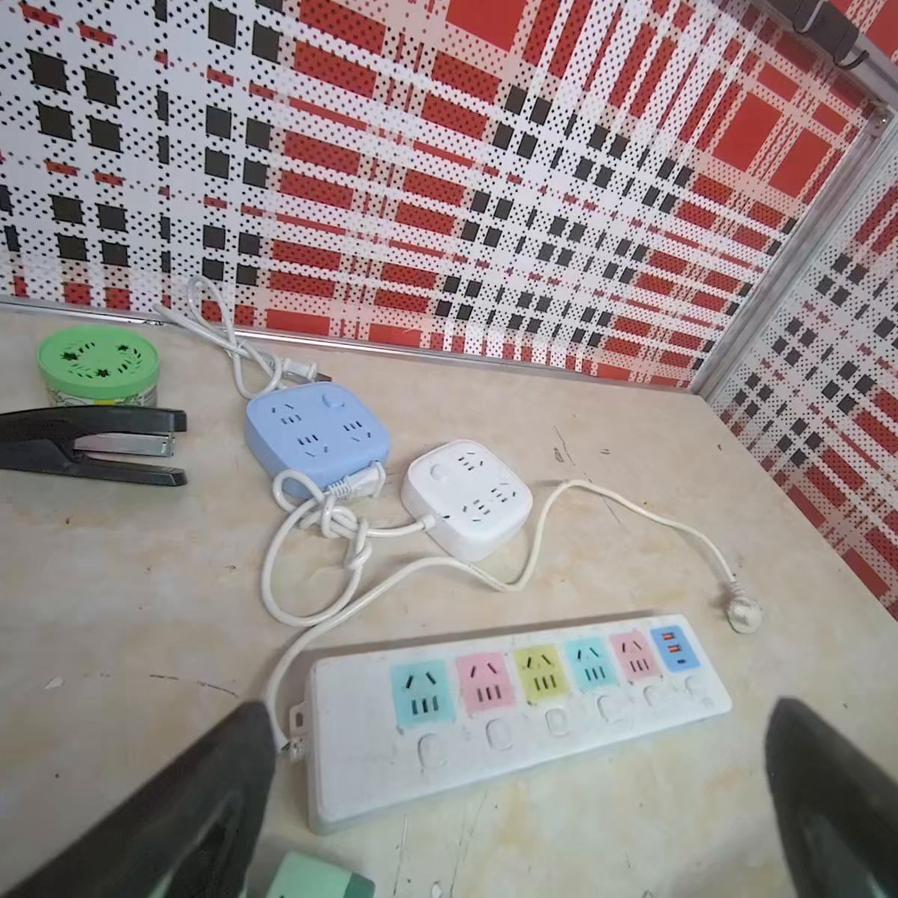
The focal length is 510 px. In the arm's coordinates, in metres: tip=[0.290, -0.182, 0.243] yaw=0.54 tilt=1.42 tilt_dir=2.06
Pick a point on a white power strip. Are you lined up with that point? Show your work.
White power strip: pixel (426, 718)
Spot straight below the gripper: below the picture
Gap right in the picture ≈ 0.022 m
Gap up in the picture ≈ 0.105 m
Picture right, in the arm's axes = (cos(yaw), sin(yaw)) = (cos(0.54), sin(0.54)) = (0.858, 0.514)
Picture up, in the arm's axes = (-sin(yaw), cos(yaw)) = (-0.514, 0.858)
Move = gap right × picture right + gap up × picture up = 0.022 × (0.858, 0.514) + 0.105 × (-0.514, 0.858) = (-0.035, 0.101) m
New position = tip + move = (0.290, -0.182) + (-0.035, 0.101) = (0.255, -0.081) m
Length of the move = √((-0.035)² + 0.101²) = 0.107 m
Lined up (within 0.02 m)? 0.107 ≥ 0.02, so no
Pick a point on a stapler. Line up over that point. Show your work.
Stapler: pixel (42, 441)
Spot straight below the gripper: below the picture
Gap right in the picture ≈ -0.245 m
Gap up in the picture ≈ 0.213 m
Picture right, in the arm's axes = (cos(yaw), sin(yaw)) = (cos(0.54), sin(0.54)) = (0.858, 0.514)
Picture up, in the arm's axes = (-sin(yaw), cos(yaw)) = (-0.514, 0.858)
Move = gap right × picture right + gap up × picture up = -0.245 × (0.858, 0.514) + 0.213 × (-0.514, 0.858) = (-0.320, 0.057) m
New position = tip + move = (0.290, -0.182) + (-0.320, 0.057) = (-0.030, -0.125) m
Length of the move = √((-0.320)² + 0.057²) = 0.325 m
Lined up to begin with (within 0.02 m)? 0.325 ≥ 0.02, so no
